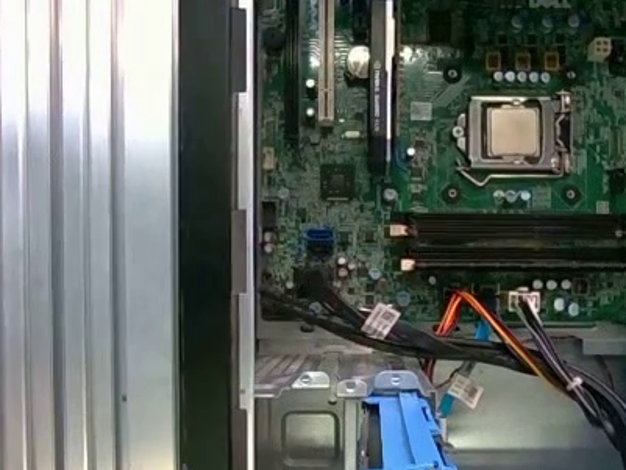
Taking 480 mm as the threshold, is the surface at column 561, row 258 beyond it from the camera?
no
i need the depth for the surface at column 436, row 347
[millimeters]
311 mm
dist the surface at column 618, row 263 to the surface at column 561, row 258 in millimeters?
36 mm
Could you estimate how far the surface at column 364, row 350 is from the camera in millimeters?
352 mm
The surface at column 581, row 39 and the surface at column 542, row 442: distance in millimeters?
259 mm
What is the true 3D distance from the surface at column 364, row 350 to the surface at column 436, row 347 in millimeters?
54 mm
